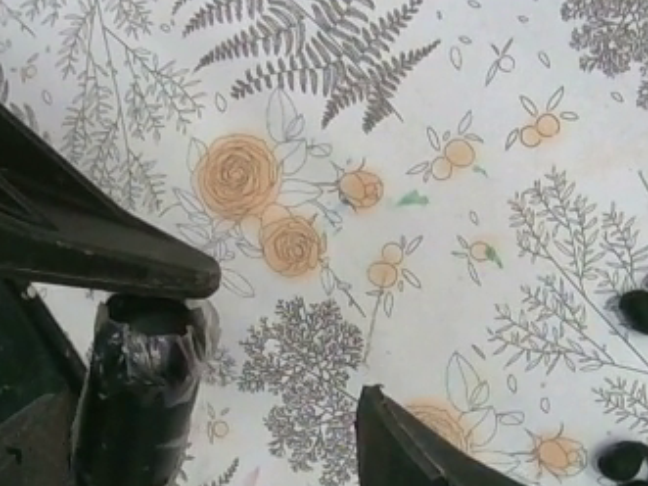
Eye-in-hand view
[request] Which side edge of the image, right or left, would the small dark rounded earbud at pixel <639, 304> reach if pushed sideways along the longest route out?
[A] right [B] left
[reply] [B] left
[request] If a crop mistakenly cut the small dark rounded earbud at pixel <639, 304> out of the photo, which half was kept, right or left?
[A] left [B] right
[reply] [A] left
